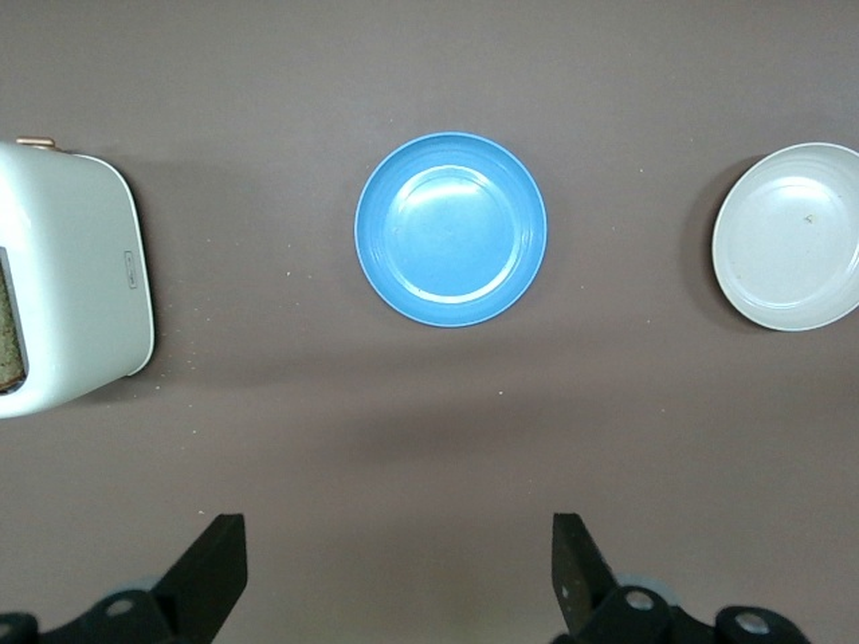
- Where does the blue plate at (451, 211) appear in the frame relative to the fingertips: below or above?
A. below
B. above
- B
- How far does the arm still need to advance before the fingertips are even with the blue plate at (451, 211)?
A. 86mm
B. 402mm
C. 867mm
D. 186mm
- B
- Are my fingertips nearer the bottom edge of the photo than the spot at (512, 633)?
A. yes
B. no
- B
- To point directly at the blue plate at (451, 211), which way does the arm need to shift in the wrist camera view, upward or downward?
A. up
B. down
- A
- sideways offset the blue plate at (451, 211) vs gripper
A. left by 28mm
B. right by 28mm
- B
